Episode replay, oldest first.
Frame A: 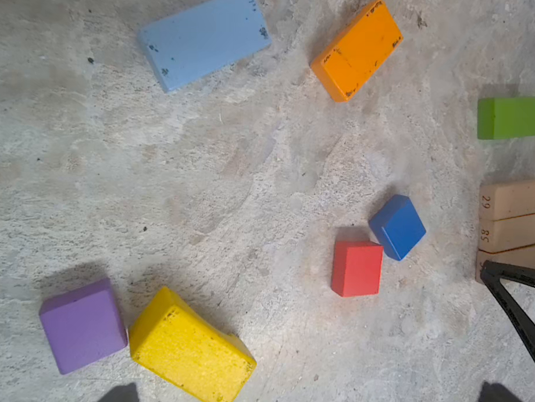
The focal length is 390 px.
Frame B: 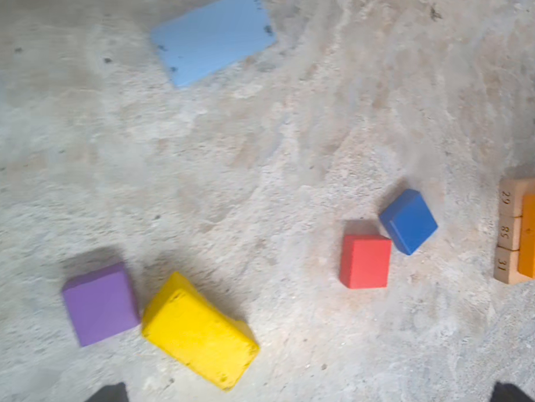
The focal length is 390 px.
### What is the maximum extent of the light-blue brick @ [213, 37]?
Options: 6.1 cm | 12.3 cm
6.1 cm

